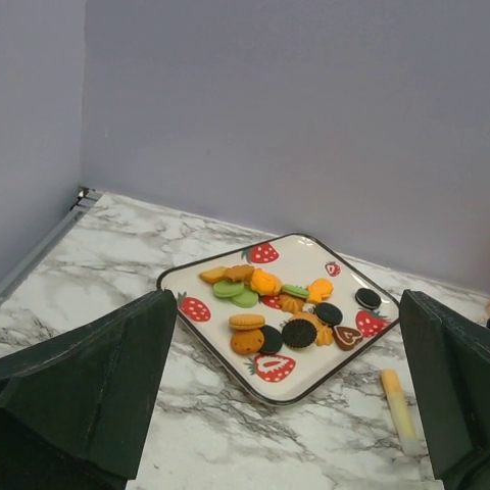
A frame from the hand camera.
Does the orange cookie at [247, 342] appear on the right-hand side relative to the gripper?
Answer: No.
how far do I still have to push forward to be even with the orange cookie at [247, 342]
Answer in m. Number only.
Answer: 0.156
